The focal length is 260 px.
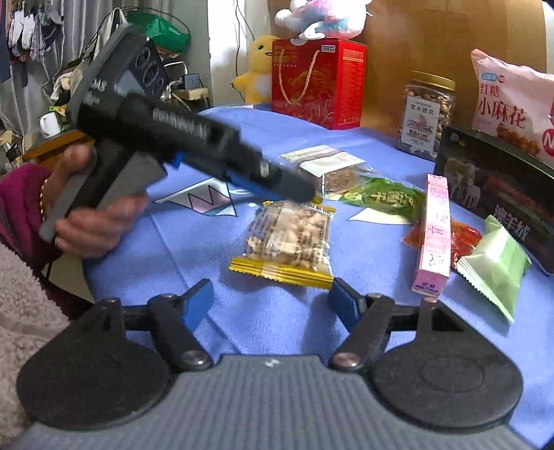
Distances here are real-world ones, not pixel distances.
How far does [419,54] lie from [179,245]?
21.54 inches

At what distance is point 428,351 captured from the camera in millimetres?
52

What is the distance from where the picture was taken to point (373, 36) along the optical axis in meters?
0.430

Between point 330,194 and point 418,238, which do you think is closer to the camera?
point 418,238

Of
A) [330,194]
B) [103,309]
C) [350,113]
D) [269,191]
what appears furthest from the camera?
[350,113]

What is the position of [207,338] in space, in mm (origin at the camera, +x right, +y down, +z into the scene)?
(-35, 64, 129)

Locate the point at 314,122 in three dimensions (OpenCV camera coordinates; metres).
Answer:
(0.093, -0.216, 0.521)

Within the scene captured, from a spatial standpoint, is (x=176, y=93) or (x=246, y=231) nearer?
(x=246, y=231)

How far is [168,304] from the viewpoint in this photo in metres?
0.084

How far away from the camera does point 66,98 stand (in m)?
0.667

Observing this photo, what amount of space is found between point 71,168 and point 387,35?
0.598 metres

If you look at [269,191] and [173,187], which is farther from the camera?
[173,187]

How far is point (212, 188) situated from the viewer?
27.3 cm

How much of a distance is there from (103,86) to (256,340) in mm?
184

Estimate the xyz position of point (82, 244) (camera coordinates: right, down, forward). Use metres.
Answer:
(-0.143, 0.016, 0.157)

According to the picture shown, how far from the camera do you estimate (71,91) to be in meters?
0.656

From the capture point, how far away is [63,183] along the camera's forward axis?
15.3cm

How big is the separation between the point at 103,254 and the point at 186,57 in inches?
36.42

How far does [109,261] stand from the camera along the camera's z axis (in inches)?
7.05

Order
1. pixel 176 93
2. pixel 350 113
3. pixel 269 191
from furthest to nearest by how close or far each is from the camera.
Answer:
pixel 176 93
pixel 350 113
pixel 269 191

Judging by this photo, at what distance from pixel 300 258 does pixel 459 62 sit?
1.621 ft

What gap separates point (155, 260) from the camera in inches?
7.14

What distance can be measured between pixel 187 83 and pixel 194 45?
0.181m
